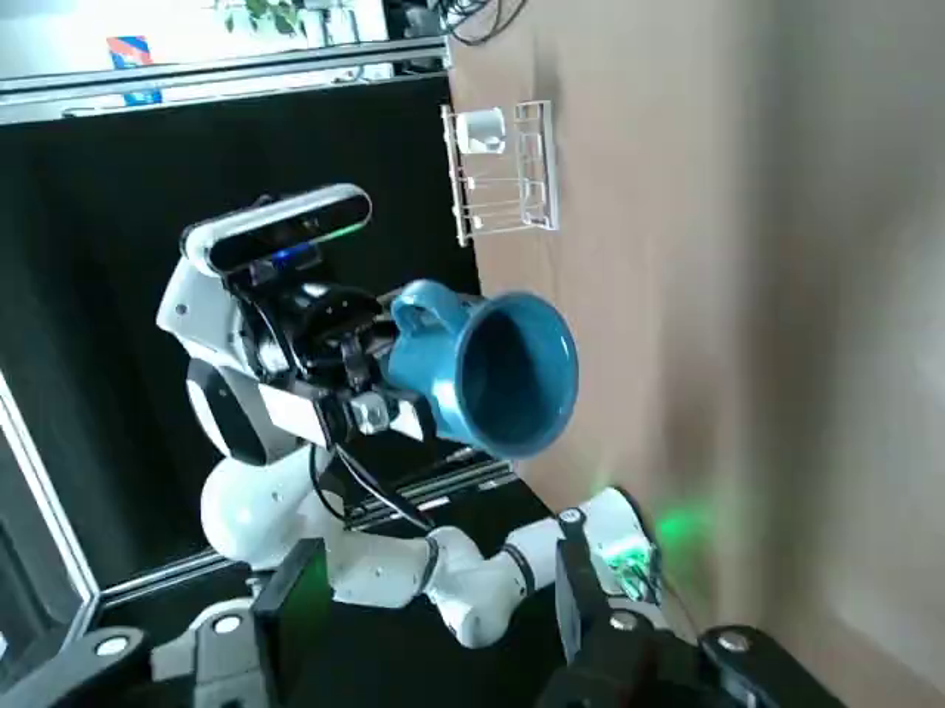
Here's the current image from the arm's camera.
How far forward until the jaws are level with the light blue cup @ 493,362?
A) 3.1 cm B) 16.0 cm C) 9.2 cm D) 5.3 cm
B) 16.0 cm
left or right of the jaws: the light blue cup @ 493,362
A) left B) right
B) right
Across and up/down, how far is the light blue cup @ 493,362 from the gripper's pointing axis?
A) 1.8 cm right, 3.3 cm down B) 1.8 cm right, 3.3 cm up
B) 1.8 cm right, 3.3 cm up
